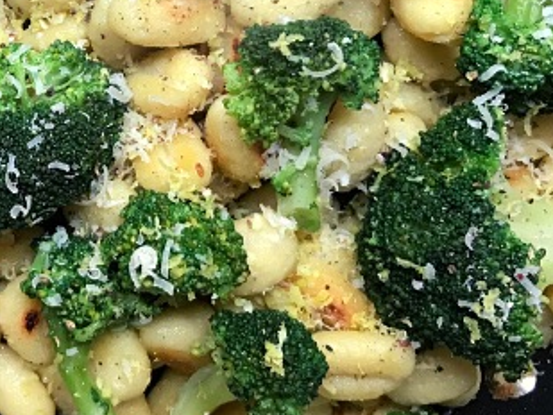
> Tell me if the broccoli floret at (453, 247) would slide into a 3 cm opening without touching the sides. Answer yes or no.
No.
